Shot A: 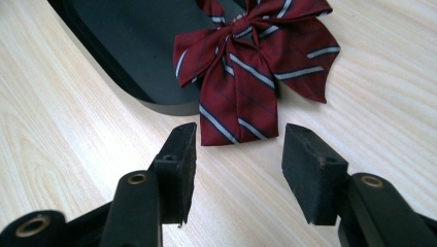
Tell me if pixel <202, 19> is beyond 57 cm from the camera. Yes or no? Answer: no
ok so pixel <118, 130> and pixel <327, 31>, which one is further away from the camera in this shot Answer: pixel <118, 130>
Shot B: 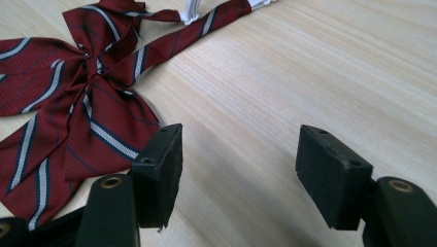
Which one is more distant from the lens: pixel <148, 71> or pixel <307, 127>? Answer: pixel <148, 71>
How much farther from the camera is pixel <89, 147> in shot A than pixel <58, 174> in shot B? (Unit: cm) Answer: 9 cm
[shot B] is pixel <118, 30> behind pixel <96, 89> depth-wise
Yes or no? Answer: yes
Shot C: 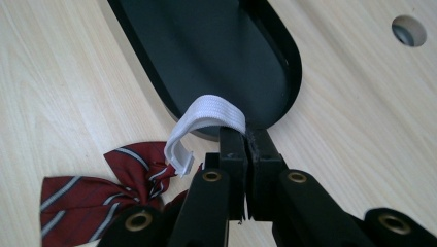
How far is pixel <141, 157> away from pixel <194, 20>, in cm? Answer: 17 cm
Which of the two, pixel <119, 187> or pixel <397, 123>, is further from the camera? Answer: pixel <397, 123>
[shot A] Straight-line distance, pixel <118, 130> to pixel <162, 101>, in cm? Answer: 5 cm
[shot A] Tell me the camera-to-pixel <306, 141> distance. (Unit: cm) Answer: 8 cm
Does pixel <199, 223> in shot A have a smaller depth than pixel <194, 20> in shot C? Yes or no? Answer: yes
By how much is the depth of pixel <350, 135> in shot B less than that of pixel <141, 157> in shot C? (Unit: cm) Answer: 11 cm
